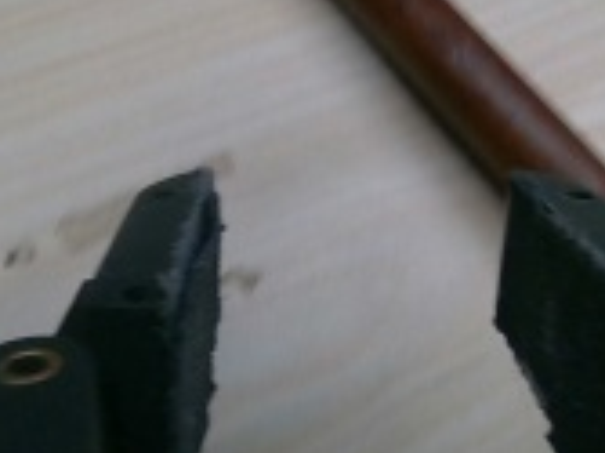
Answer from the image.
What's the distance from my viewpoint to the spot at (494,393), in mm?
156 mm.
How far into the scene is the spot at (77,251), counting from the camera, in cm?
16.5 cm.
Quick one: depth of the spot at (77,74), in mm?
184 mm.
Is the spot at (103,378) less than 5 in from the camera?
Yep.
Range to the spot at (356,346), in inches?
6.2 in.
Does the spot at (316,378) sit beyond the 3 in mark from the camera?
Yep.
